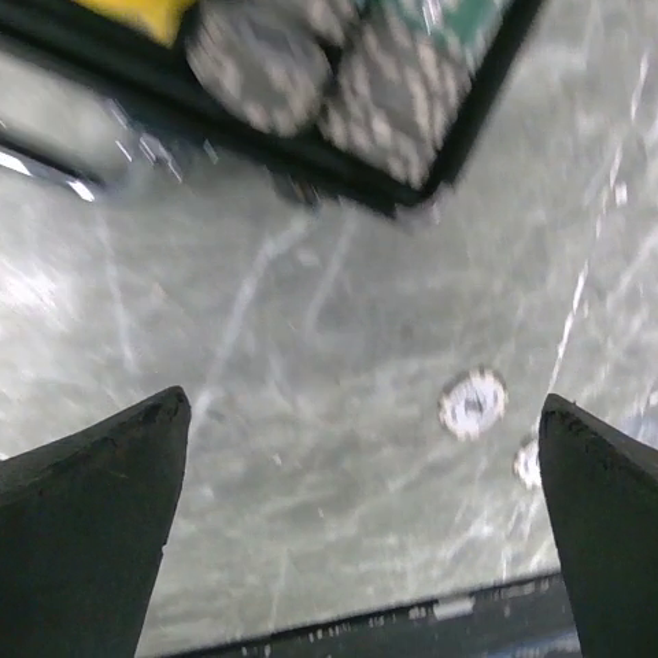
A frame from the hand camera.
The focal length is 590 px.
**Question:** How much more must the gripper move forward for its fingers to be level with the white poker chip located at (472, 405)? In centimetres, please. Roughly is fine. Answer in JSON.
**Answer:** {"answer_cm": 9}

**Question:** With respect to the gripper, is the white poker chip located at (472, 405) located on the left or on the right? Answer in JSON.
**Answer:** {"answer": "right"}

